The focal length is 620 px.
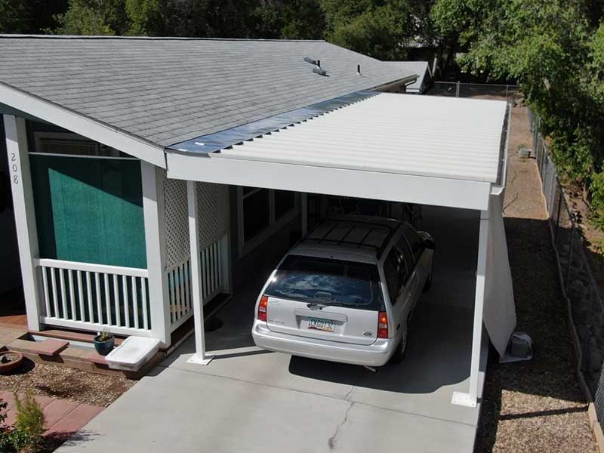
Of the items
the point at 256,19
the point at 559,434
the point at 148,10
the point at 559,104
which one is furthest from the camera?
the point at 256,19

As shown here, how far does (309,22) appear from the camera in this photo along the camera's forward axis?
5097 cm

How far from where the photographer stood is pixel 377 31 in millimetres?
45156

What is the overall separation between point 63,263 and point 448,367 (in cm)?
510

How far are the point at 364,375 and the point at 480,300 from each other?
1.80 meters

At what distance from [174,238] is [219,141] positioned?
144cm

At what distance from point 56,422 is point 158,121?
3636 millimetres

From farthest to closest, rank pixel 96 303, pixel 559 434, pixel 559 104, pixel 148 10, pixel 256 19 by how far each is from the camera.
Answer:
pixel 256 19
pixel 148 10
pixel 559 104
pixel 96 303
pixel 559 434

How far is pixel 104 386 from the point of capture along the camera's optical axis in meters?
7.38

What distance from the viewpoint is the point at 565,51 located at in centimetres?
1744

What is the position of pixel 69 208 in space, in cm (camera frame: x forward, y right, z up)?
(787, -298, 23)

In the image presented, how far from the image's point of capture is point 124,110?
24.6 ft

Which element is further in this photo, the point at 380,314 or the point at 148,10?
the point at 148,10

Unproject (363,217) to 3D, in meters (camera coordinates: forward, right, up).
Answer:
(9.02, 0.90, 0.13)

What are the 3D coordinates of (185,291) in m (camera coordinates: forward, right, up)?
(8.33, -1.58, -0.87)

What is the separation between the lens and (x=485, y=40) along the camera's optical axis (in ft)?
68.6

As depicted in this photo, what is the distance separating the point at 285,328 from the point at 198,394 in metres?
1.25

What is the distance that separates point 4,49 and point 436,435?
7.19 metres

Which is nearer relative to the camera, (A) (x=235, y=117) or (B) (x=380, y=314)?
(B) (x=380, y=314)

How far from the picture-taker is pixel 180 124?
7.77 metres

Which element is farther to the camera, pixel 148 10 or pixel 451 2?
pixel 148 10

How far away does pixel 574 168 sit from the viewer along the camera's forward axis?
65.5 feet

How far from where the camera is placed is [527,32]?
1802 centimetres
